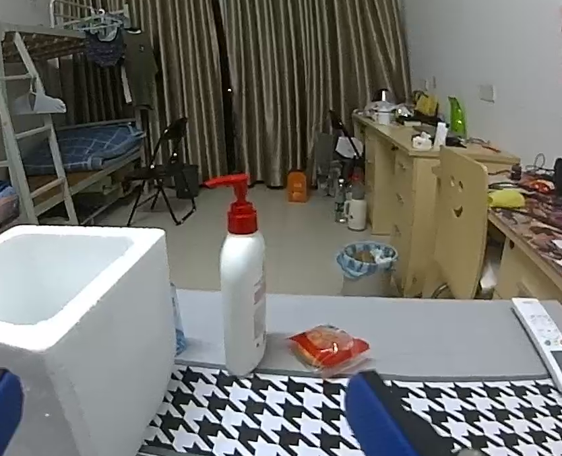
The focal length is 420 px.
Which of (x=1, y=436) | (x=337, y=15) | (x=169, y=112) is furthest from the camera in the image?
(x=169, y=112)

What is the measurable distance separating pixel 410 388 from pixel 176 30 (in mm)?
3841

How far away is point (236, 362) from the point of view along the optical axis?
1.307 feet

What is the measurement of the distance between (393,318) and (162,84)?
369.3 centimetres

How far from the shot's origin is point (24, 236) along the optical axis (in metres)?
0.345

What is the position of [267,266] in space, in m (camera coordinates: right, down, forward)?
(-0.074, 0.219, 2.368)

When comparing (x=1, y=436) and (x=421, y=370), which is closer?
(x=1, y=436)

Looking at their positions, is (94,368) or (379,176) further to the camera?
(379,176)

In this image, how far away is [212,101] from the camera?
3721 millimetres

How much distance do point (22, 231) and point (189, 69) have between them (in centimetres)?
363.4

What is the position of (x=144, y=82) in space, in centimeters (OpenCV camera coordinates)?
(-117.7, -134.2, 344.1)

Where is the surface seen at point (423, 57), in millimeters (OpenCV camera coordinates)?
(1220, -1367, 3036)

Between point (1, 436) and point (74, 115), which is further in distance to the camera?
point (74, 115)

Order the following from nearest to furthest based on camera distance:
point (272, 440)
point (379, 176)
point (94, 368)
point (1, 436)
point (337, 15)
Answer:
point (1, 436), point (94, 368), point (272, 440), point (379, 176), point (337, 15)

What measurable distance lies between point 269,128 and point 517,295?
313.2 centimetres

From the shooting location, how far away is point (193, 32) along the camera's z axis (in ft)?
11.443

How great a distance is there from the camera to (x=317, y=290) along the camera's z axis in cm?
211.3

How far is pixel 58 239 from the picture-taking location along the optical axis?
0.343m

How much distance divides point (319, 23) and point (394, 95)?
3.031ft

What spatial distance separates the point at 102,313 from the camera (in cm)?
23.8

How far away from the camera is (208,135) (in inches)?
150.58

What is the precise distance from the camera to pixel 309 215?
3.195 metres

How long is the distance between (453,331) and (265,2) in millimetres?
3615
